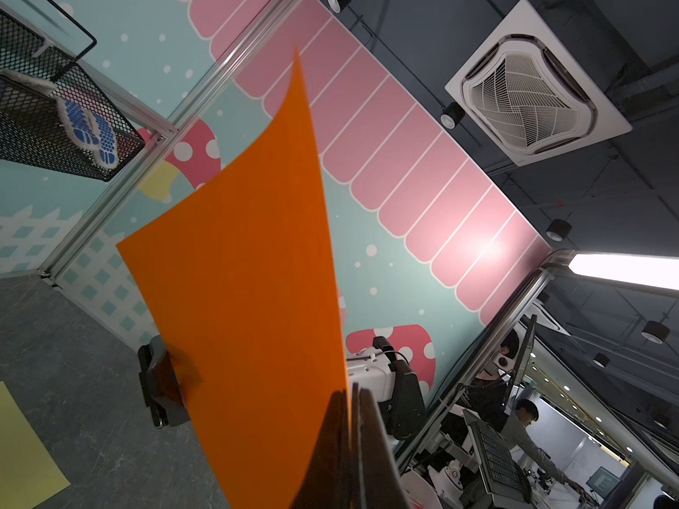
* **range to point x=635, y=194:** 255.9 cm
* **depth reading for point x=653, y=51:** 137.3 cm
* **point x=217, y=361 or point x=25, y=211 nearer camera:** point x=217, y=361
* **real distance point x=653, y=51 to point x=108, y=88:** 229.8 cm
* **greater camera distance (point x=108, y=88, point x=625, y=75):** point x=625, y=75
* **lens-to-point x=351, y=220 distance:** 78.3 cm
